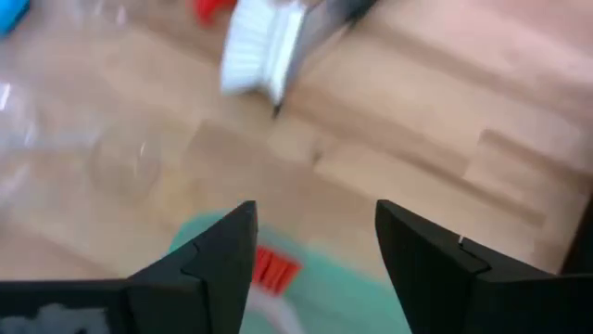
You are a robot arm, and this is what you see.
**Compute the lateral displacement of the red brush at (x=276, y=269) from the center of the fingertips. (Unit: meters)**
0.024 metres to the left.

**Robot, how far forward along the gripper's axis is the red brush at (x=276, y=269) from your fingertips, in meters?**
Approx. 0.078 metres.

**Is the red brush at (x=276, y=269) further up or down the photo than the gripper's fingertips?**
Down.

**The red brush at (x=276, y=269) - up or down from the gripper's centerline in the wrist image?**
Down.

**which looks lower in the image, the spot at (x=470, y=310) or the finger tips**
The spot at (x=470, y=310).

